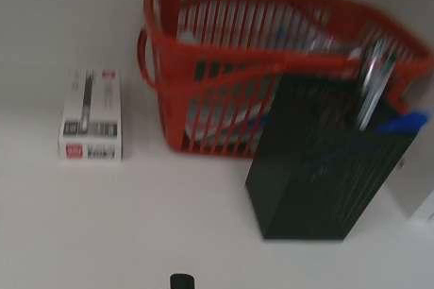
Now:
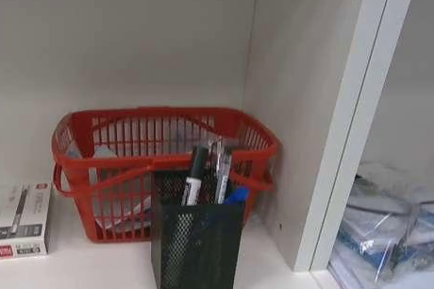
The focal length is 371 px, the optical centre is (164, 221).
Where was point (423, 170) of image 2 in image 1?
out of view
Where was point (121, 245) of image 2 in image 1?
[207, 159]
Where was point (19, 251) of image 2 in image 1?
[90, 153]
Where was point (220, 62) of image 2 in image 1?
out of view
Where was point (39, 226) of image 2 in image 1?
[113, 125]
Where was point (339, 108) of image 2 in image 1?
out of view
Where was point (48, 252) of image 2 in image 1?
[123, 158]
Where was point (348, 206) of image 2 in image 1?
out of view
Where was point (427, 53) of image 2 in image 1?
out of view
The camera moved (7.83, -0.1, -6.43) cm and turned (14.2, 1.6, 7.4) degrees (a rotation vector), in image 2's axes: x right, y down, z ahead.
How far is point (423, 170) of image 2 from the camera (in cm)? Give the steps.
Same point in image 1: out of view, so can't triangulate
Depth ≈ 61.4 cm
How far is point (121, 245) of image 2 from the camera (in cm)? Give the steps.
Same point in image 1: (207, 159)
Lens distortion: small
With the camera's turn undone = (207, 159) rotated by (-14.2, -1.6, -7.4) degrees = (194, 247)
Parallax in x = 194 − 121 = 73 px
Pixels from centre = 194 − 164 = 30 px
Depth = (focal length × move right − pixels from centre × move ahead) ÷ parallax = (371 × 7.83 − 30 × (-6.43)) ÷ 73 = (2904.93 − (-192.9)) ÷ 73 = 3097.83 ÷ 73 = 42.4 cm
